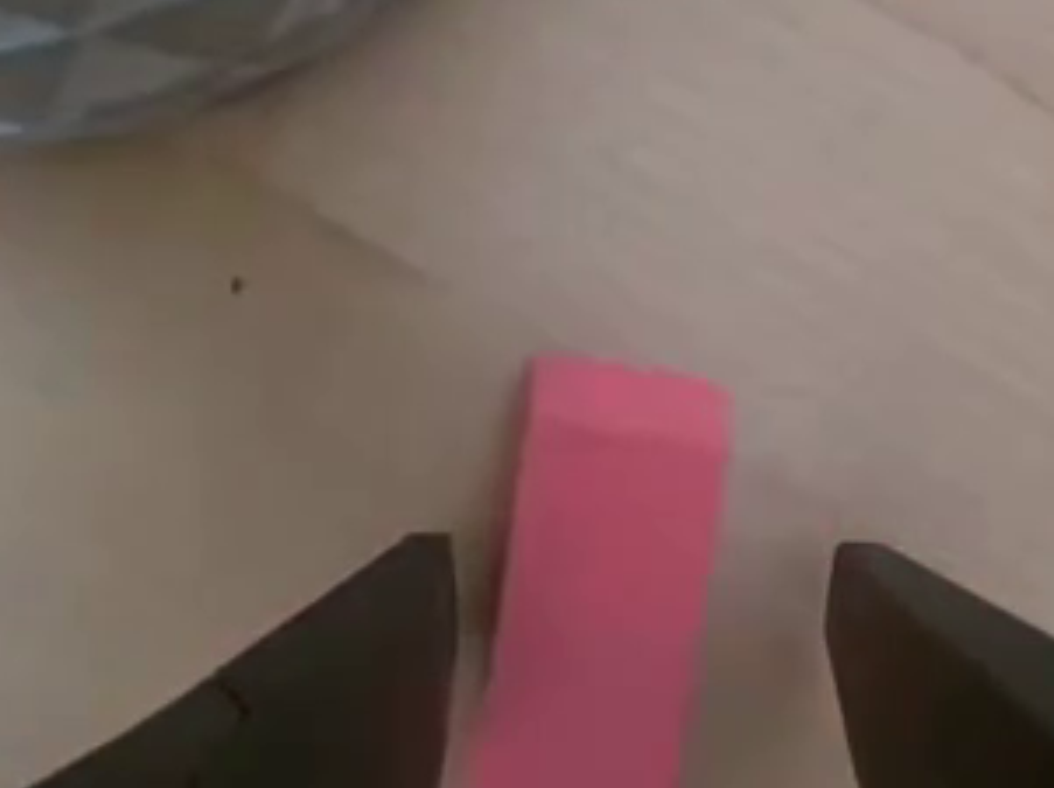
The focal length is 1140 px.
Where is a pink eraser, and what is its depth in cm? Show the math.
Location: (628, 432)
Edge pixels: (503, 623), (693, 652)
Size in the image = sqrt((693 - 503)**2 + (652 - 623)**2) = 192 px
Real size ~ 1.8 cm
Distance = focal length * real size / size in the image = 1140 * 1.8 / 192 = 10.7 cm
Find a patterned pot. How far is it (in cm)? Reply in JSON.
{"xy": [75, 15], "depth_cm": 7.3}
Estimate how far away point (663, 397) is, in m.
0.107
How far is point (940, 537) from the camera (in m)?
0.110
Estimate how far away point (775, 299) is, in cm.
10.9
